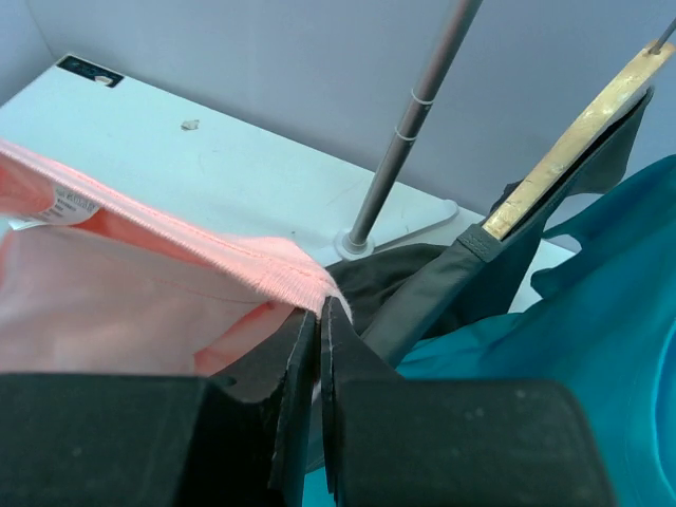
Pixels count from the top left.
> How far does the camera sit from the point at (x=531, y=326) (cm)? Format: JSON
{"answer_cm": 40.2}
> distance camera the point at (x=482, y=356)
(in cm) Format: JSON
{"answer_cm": 46.9}
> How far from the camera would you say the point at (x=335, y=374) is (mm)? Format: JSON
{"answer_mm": 80}
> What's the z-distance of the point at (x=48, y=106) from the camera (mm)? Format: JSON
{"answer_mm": 656}
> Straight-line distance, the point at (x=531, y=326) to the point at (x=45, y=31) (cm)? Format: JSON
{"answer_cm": 87.0}
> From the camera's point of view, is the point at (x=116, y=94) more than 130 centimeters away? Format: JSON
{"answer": false}
